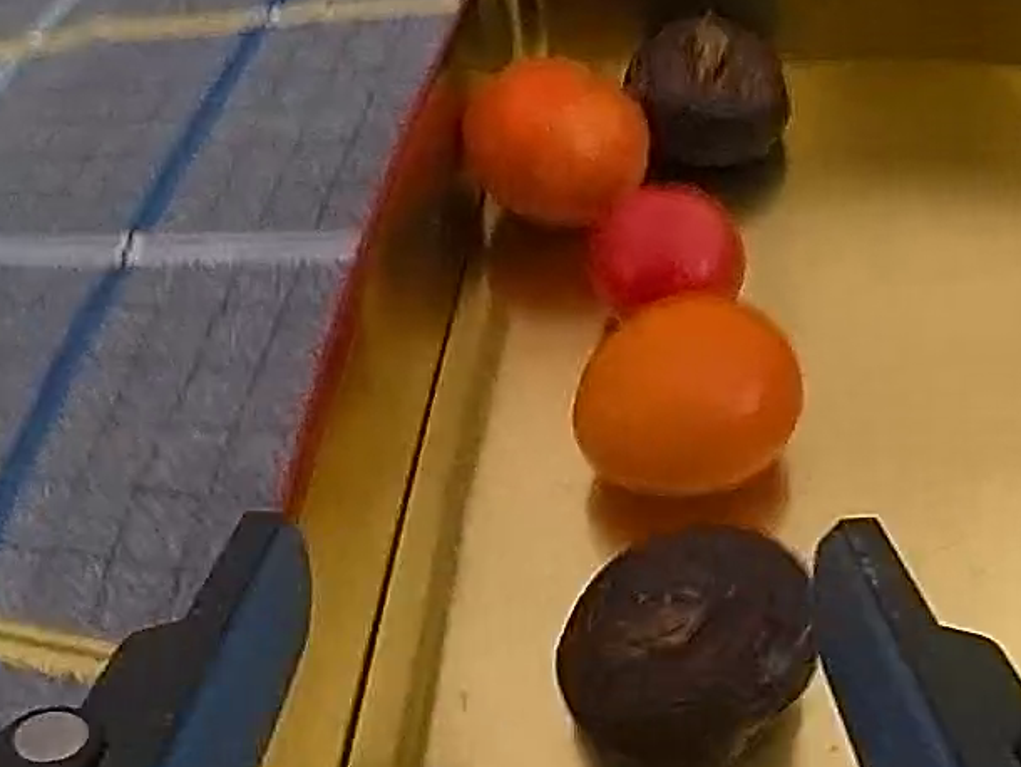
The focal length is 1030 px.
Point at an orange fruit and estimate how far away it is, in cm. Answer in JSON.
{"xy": [685, 404], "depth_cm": 16.3}
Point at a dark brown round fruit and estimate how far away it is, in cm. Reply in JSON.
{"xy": [685, 647], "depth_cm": 13.3}
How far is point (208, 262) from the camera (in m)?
0.242
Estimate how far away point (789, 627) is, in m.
0.135
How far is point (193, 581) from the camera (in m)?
0.180
